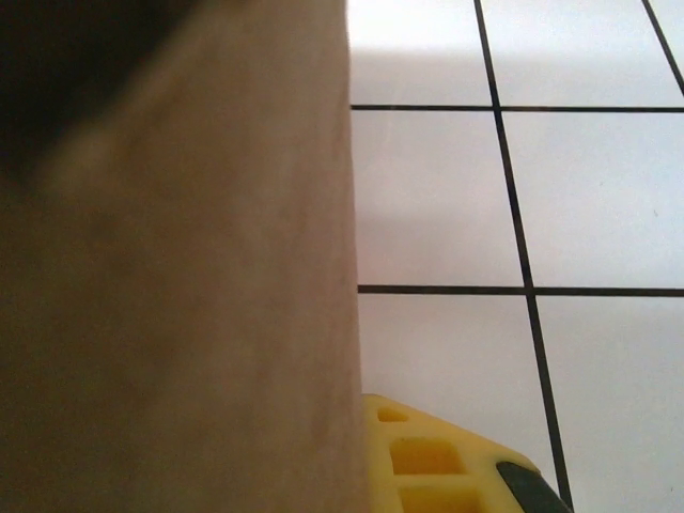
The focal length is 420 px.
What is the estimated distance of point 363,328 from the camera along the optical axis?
17.0cm

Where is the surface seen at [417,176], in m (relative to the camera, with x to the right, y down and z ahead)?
(0.036, -0.040, 0.199)

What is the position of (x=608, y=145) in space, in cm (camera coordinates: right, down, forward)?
(13.1, -5.7, 20.6)

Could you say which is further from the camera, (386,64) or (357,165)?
(386,64)

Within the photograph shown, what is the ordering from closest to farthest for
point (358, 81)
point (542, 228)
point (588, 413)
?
point (588, 413)
point (542, 228)
point (358, 81)

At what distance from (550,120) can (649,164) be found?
50 mm

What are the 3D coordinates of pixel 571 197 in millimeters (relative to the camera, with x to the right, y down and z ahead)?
(106, -29, 194)

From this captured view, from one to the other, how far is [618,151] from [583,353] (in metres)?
0.11

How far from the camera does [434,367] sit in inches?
6.39

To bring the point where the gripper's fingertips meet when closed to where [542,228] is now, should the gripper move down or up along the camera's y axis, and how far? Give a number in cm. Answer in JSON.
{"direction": "up", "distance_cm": 4.9}

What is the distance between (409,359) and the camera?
0.537 feet

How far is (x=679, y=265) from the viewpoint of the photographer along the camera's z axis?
7.04 inches

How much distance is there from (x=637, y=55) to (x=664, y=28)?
0.03m

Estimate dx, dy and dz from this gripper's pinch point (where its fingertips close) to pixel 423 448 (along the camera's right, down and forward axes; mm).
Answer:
(12, -3, -23)

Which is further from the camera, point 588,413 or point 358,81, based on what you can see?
point 358,81

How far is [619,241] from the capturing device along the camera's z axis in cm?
18.4

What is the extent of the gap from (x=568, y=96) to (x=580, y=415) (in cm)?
16.0

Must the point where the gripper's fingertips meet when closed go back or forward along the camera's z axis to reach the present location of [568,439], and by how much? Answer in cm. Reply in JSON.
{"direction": "forward", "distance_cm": 5.8}

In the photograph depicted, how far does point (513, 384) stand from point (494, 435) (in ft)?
0.07

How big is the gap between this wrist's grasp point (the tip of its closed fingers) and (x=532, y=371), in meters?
0.10

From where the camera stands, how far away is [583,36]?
0.781 feet

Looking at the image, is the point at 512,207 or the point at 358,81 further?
the point at 358,81

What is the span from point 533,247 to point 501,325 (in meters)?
0.04

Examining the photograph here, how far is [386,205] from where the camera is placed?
193 mm

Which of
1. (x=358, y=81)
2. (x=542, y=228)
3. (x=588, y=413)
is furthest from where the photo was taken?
(x=358, y=81)

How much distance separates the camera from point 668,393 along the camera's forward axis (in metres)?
0.16

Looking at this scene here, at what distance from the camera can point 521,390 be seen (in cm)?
15.8
